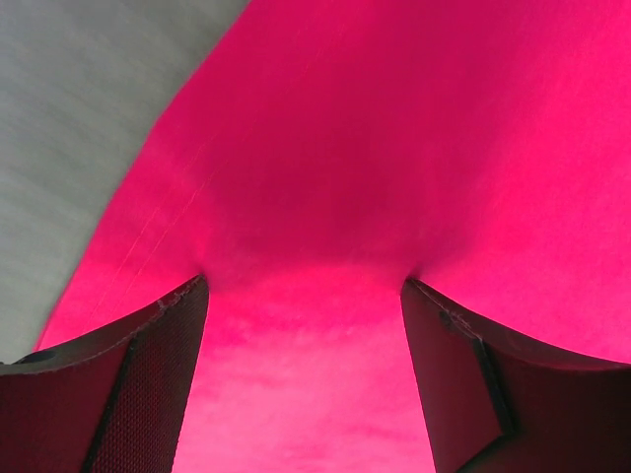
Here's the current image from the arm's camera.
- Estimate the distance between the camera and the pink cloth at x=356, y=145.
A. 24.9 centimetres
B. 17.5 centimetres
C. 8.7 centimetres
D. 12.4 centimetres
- D.
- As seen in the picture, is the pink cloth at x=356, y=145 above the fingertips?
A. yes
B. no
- A.
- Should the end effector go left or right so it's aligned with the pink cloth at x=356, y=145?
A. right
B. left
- A.
